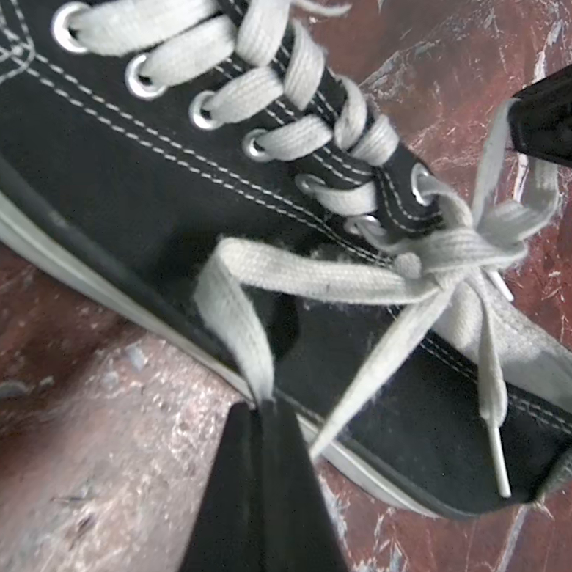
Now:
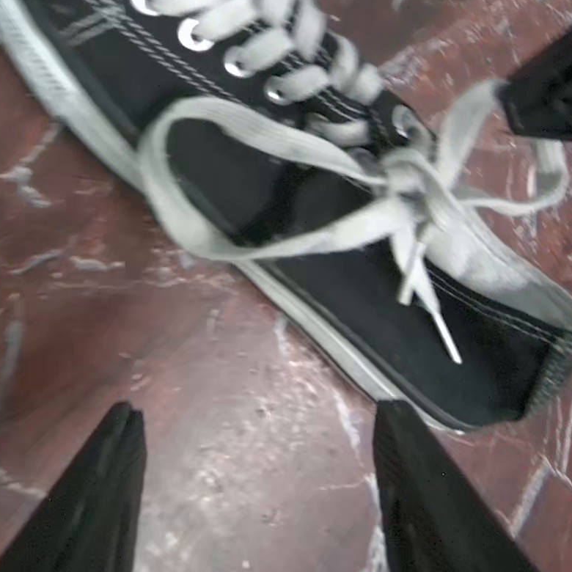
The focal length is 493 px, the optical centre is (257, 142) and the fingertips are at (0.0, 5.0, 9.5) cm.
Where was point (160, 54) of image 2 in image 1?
[93, 107]
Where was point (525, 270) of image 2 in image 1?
[538, 338]
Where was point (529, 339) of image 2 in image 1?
[549, 430]
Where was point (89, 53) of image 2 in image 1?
out of view
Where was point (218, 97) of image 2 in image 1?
[181, 160]
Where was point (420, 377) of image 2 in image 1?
[426, 474]
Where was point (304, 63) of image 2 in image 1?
[296, 113]
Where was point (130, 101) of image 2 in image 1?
[49, 175]
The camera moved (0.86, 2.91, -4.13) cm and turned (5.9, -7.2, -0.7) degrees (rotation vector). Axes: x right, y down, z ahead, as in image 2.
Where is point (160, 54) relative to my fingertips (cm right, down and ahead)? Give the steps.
Same point in image 1: (93, 107)
Lens distortion: small
With the camera's turn undone = (93, 107) rotated by (-5.9, 7.2, 0.7) degrees = (160, 157)
Disparity in y = 157 - 54 = 103 px
Pixels from centre = 157 - 142 = 15 px
Depth = (focal length * move down - pixels from centre * move ahead) / disparity = (493 * 2.91 - 15 * (-4.13)) / 103 = (1434.63 - (-61.95)) / 103 = 1496.58 / 103 = 14.5 cm
Right of the camera: about -2.9 cm
Down from the camera: about -2.4 cm
From the fingertips = (right, down, depth) - fingertips = (-2.9, -2.4, 14.5) - (0.0, 5.0, 9.5) = (-2.9, -7.4, 5.0) cm
Would closing now pinch that exact spot? no
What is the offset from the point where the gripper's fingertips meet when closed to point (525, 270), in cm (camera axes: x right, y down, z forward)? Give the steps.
Same point in image 1: (538, 338)
Lens distortion: small
With the camera's turn undone = (538, 338) rotated by (-5.9, 7.2, 0.7) degrees = (642, 425)
Disparity in y = 425 - 270 = 155 px
Pixels from centre = 425 - 142 = 283 px
Depth = (focal length * move down - pixels from centre * move ahead) / disparity = (493 * 2.91 - 283 * (-4.13)) / 155 = (1434.63 - (-1168.79)) / 155 = 2603.42 / 155 = 16.8 cm
Right of the camera: about 9.2 cm
Down from the camera: about 4.1 cm
From the fingertips = (right, down, depth) - fingertips = (9.2, 4.1, 16.8) - (0.0, 5.0, 9.5) = (9.2, -0.9, 7.3) cm
Would closing now pinch that exact spot? no
